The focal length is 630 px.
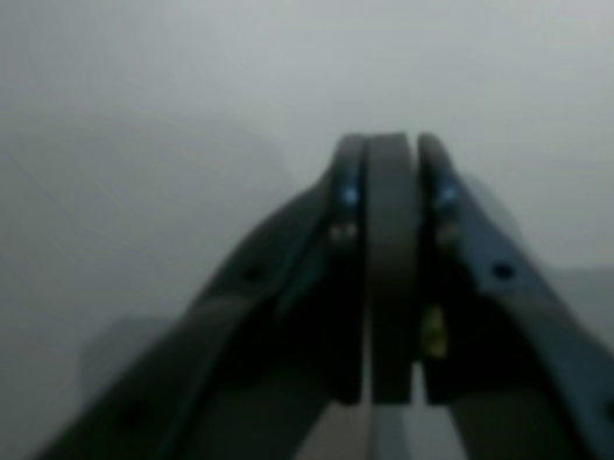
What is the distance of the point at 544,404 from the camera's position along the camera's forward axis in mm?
65

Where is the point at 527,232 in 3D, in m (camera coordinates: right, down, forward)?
(0.051, 0.001, 0.141)

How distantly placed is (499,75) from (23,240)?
119 millimetres

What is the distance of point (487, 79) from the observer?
13.8 centimetres

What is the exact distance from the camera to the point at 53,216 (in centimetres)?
15.9

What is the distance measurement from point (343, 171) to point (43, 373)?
0.336 feet

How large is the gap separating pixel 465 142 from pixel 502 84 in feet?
0.05

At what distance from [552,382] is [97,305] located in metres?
0.12

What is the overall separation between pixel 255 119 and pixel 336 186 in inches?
2.00

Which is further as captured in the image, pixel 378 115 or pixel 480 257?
pixel 378 115

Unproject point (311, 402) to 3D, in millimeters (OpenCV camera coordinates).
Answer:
(1, 26, 98)

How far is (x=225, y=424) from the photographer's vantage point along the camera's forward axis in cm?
7.3

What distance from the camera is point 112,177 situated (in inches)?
6.09

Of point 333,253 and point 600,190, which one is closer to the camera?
point 333,253

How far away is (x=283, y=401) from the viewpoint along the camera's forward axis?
0.291ft

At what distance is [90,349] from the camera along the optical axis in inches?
6.39

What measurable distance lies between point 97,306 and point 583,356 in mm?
122

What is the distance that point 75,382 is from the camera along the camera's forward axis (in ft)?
0.54

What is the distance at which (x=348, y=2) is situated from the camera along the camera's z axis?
14.0 centimetres

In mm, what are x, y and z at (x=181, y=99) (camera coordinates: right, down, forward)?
(-28, -30, 149)

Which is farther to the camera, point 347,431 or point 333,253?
point 347,431
